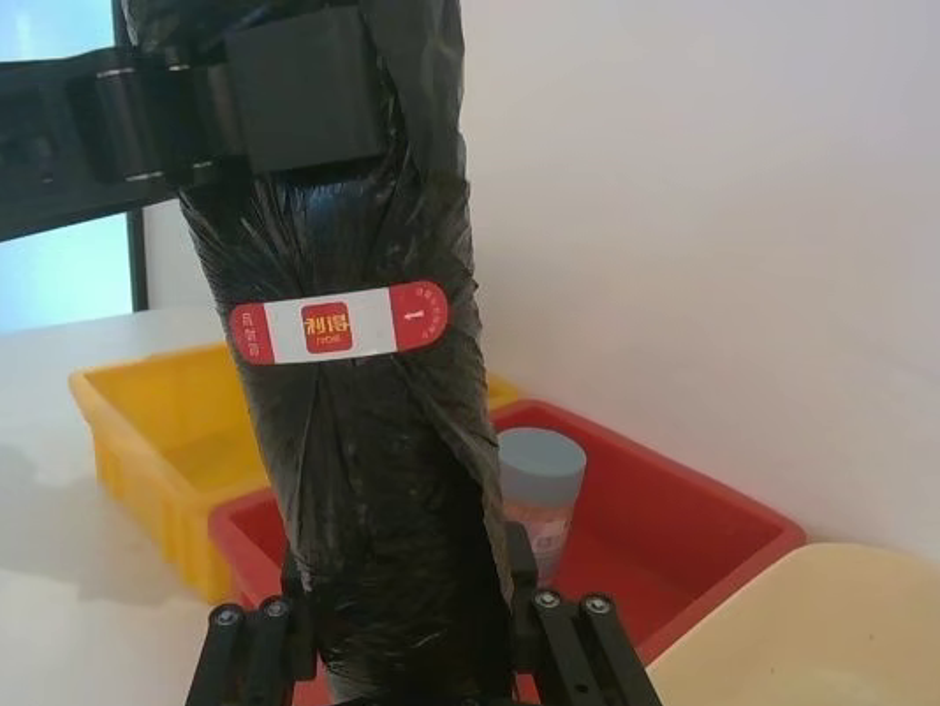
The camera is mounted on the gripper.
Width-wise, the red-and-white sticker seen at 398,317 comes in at 0.4 in.
